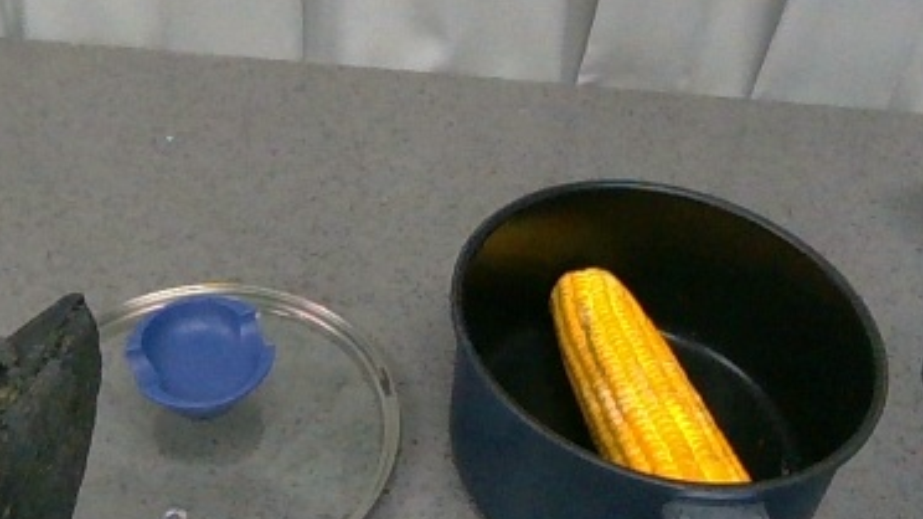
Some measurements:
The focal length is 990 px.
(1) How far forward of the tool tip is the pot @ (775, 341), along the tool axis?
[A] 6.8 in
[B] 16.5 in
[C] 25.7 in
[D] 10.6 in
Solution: [D] 10.6 in
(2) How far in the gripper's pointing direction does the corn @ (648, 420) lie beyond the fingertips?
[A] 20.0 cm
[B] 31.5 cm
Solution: [A] 20.0 cm
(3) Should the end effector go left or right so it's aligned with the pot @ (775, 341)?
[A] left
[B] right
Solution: [B] right
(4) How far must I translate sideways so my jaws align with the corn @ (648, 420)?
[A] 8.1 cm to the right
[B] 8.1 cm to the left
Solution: [A] 8.1 cm to the right
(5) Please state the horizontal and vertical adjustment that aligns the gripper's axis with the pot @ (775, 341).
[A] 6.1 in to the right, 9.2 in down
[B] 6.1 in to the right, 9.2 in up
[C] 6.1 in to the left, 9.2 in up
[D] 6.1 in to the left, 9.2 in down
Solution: [A] 6.1 in to the right, 9.2 in down
